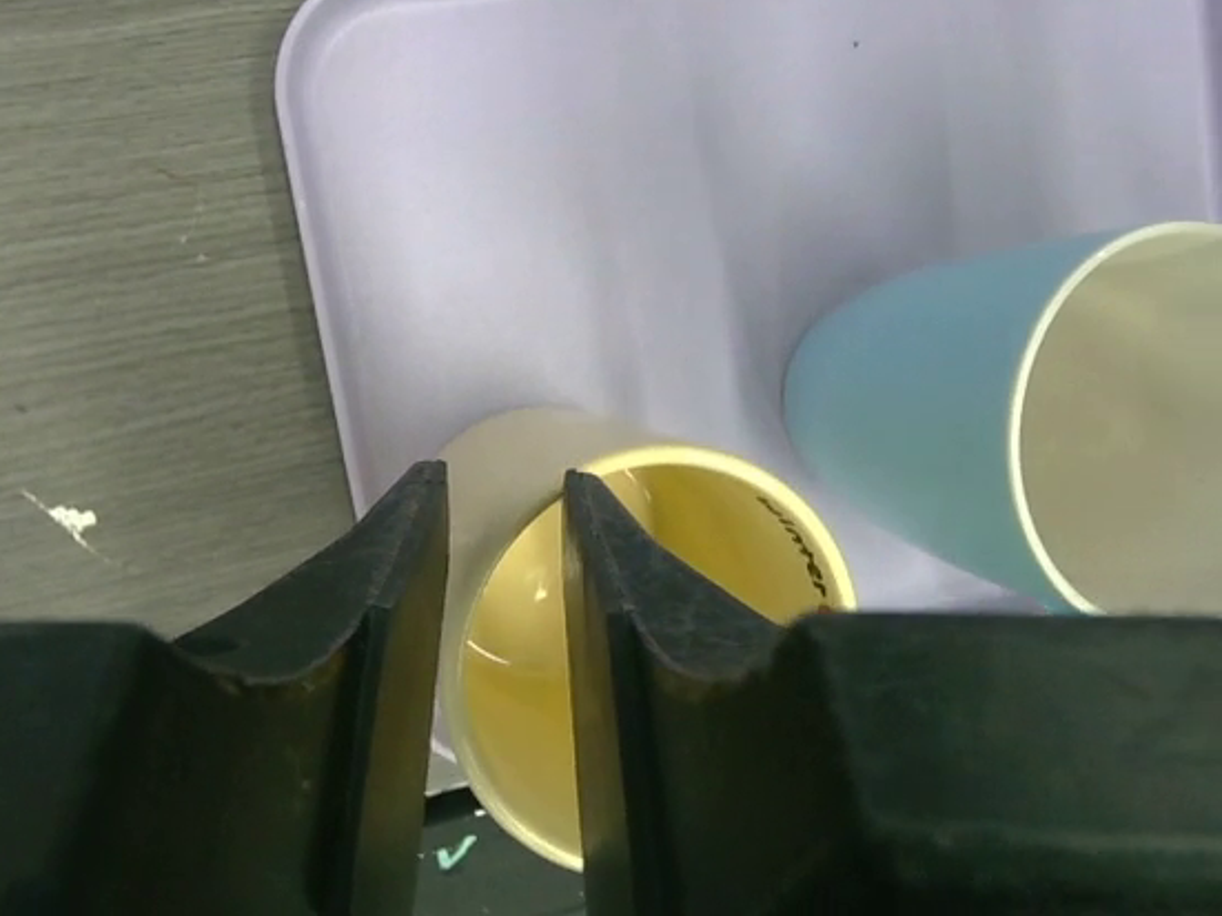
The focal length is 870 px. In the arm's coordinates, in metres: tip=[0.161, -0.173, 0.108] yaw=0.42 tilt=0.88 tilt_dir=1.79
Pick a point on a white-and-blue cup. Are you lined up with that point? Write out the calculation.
White-and-blue cup: pixel (1012, 406)
Going straight down, the gripper lands at: (423, 439)
Error right in the image ≈ 0.094 m
Error up in the image ≈ 0.014 m
Image right, in the arm's axes = (cos(yaw), sin(yaw)) = (cos(0.42), sin(0.42)) = (0.913, 0.408)
Image up, in the arm's axes = (-sin(yaw), cos(yaw)) = (-0.408, 0.913)
Move = error right * image right + error up * image up = 0.094 * (0.913, 0.408) + 0.014 * (-0.408, 0.913) = (0.080, 0.051) m
New position = tip + move = (0.161, -0.173) + (0.080, 0.051) = (0.241, -0.122) m
Distance to move = sqrt(0.080^2 + 0.051^2) = 0.095 m
Lined up (within 0.02 m)? 0.095 >= 0.02, so no
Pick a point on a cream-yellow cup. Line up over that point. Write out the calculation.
Cream-yellow cup: pixel (713, 506)
Going straight down, the gripper lands at: (423, 439)
Error right in the image ≈ 0.058 m
Error up in the image ≈ -0.010 m
Image right, in the arm's axes = (cos(yaw), sin(yaw)) = (cos(0.42), sin(0.42)) = (0.913, 0.408)
Image up, in the arm's axes = (-sin(yaw), cos(yaw)) = (-0.408, 0.913)
Move = error right * image right + error up * image up = 0.058 * (0.913, 0.408) + (-0.010) * (-0.408, 0.913) = (0.057, 0.015) m
New position = tip + move = (0.161, -0.173) + (0.057, 0.015) = (0.218, -0.158) m
Distance to move = sqrt(0.057^2 + 0.015^2) = 0.059 m
Lined up before the move (within 0.02 m)? 0.059 >= 0.02, so no
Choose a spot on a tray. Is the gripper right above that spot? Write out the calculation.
Tray: pixel (593, 167)
Going straight down, the gripper lands at: (423, 439)
Error right in the image ≈ 0.048 m
Error up in the image ≈ 0.077 m
Image right, in the arm's axes = (cos(yaw), sin(yaw)) = (cos(0.42), sin(0.42)) = (0.913, 0.408)
Image up, in the arm's axes = (-sin(yaw), cos(yaw)) = (-0.408, 0.913)
Move = error right * image right + error up * image up = 0.048 * (0.913, 0.408) + 0.077 * (-0.408, 0.913) = (0.012, 0.090) m
New position = tip + move = (0.161, -0.173) + (0.012, 0.090) = (0.173, -0.083) m
Distance to move = sqrt(0.012^2 + 0.090^2) = 0.091 m
Lined up (within 0.02 m)? 0.091 >= 0.02, so no
